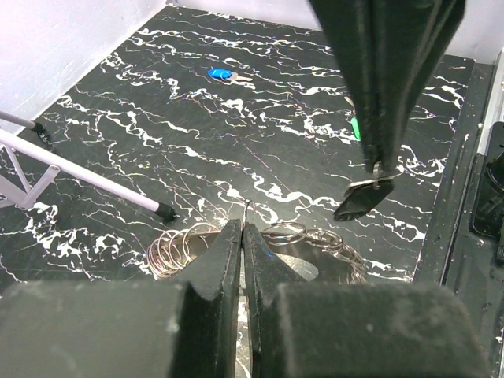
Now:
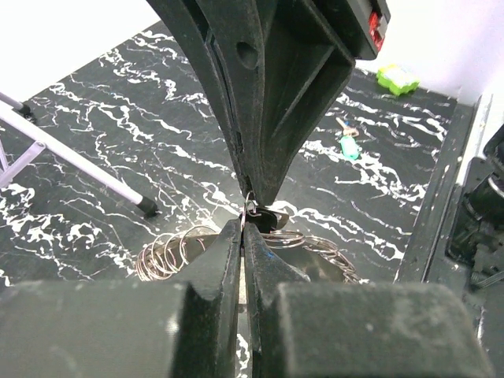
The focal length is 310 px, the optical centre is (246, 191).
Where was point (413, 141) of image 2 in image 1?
[427, 112]
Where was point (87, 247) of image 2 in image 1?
[113, 257]
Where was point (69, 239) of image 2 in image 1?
[96, 251]
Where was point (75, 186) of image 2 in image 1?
[95, 198]
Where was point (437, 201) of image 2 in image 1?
[458, 174]
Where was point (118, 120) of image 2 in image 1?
[126, 127]
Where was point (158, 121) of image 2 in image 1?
[165, 123]
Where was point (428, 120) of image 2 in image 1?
[443, 87]
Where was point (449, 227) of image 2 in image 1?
[472, 201]
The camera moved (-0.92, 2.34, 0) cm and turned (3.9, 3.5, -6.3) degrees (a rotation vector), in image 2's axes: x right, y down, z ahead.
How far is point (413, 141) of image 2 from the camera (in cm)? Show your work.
In image 1: (427, 112)
Lens distortion: small
With the camera's turn undone = (427, 112) rotated by (-3.9, -3.5, 6.3) degrees = (406, 155)
Shift in y = 155 - 141 = 14 px
Pixels from centre = 155 - 191 = -36 px
Depth = (focal length * move down - pixels from centre * move ahead) / shift = (310 * 2.34 - (-36) * 0) / 14 = (725.4 - 0) / 14 = 725.4 / 14 = 51.8 cm
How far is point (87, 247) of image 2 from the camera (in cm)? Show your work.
In image 1: (113, 257)
Lens distortion: small
With the camera's turn undone = (113, 257) rotated by (-3.9, -3.5, 6.3) degrees = (80, 265)
Shift in y = 265 - 247 = 18 px
Pixels from centre = 265 - 191 = 74 px
Depth = (focal length * move down - pixels from centre * move ahead) / shift = (310 * 2.34 - 74 * 0) / 18 = (725.4 - 0) / 18 = 725.4 / 18 = 40.3 cm
